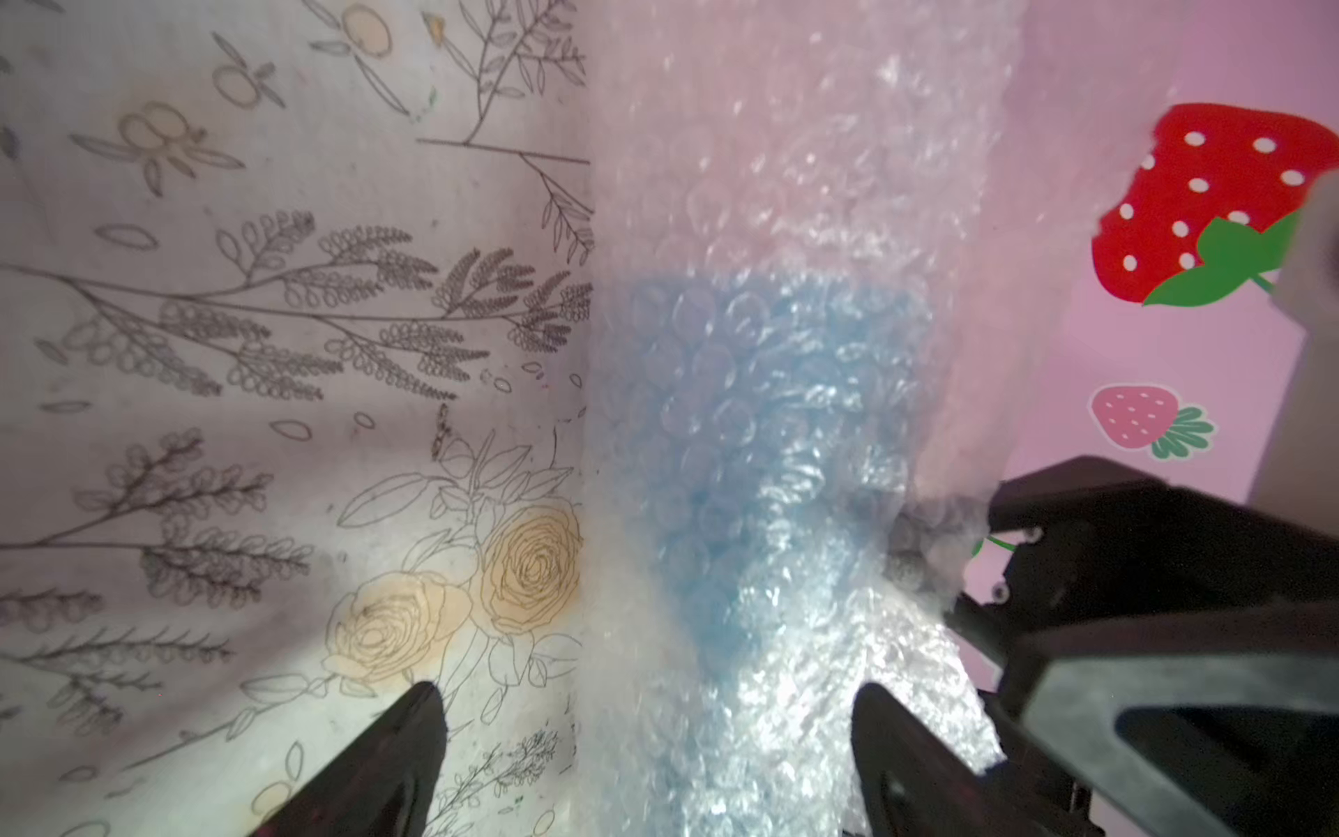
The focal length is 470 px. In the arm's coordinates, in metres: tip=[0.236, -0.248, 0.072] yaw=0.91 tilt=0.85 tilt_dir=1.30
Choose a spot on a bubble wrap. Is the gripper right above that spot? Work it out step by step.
Bubble wrap: pixel (792, 132)
Where the gripper would land: (508, 591)
Gap right in the image ≈ 0.020 m
Gap up in the image ≈ 0.099 m
Image right, in the arm's axes = (cos(yaw), sin(yaw)) = (cos(0.91), sin(0.91)) = (0.614, 0.790)
Image up, in the arm's axes = (-sin(yaw), cos(yaw)) = (-0.790, 0.614)
Move = gap right × image right + gap up × image up = 0.020 × (0.614, 0.790) + 0.099 × (-0.790, 0.614) = (-0.066, 0.077) m
Goal = tip + move = (0.236, -0.248) + (-0.066, 0.077) = (0.170, -0.171) m
Distance to move = √((-0.066)² + 0.077²) = 0.101 m
Lined up (within 0.02 m)? 0.101 ≥ 0.02, so no
